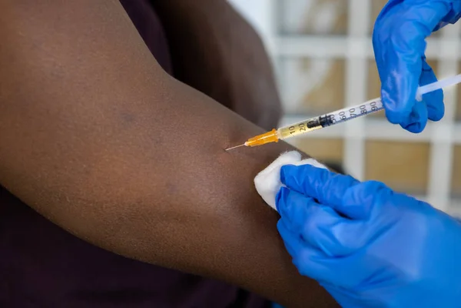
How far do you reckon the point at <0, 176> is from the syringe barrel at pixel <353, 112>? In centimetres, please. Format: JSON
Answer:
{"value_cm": 18}
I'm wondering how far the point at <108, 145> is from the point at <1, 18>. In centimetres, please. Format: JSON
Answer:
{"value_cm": 7}
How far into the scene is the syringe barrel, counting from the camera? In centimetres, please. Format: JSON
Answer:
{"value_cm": 37}
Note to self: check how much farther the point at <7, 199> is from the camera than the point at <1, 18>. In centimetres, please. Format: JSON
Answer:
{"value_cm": 6}
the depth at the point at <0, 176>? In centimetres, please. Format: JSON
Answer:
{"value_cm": 33}
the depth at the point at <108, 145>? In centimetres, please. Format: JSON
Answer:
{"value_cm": 33}
